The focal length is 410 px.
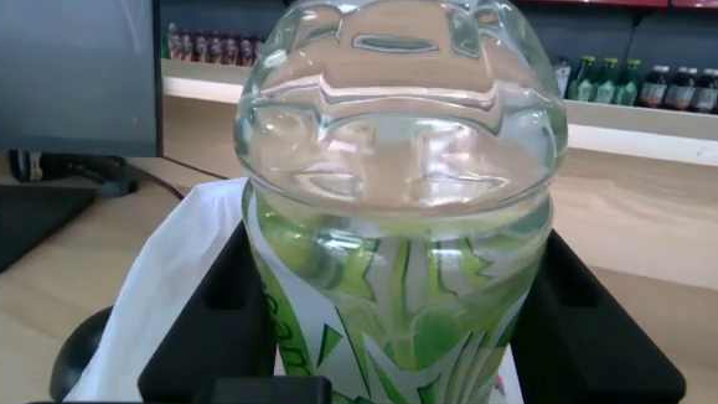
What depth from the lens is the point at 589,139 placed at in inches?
12.94

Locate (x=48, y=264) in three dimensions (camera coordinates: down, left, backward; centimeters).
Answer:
(6.3, 31.1, -40.7)

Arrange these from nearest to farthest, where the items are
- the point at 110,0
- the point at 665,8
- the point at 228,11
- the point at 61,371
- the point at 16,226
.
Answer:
the point at 61,371, the point at 110,0, the point at 16,226, the point at 665,8, the point at 228,11

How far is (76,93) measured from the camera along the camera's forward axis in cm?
39.4

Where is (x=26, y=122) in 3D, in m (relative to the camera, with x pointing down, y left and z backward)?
(-0.079, 0.326, -0.398)

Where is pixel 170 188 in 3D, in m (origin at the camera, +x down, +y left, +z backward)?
(-0.018, 0.261, -0.564)

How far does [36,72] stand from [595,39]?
1.828 meters

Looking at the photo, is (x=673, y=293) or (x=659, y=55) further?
(x=659, y=55)

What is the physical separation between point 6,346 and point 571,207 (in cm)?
53.4

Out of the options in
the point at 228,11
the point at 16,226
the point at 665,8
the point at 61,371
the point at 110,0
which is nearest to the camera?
the point at 61,371

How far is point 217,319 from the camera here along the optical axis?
7.8 cm

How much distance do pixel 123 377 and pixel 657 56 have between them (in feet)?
6.510

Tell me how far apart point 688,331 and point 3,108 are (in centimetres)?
68.2

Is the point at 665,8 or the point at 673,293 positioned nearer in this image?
the point at 673,293

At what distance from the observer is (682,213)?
0.419 metres

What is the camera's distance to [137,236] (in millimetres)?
465

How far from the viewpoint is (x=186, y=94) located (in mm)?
407

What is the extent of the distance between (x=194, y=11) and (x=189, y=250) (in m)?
1.930

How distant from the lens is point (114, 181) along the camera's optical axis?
1.793 ft

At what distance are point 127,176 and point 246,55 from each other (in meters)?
1.239

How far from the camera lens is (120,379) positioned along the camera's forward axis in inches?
7.84

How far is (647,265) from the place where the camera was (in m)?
0.449

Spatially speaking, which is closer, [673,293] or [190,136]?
[673,293]
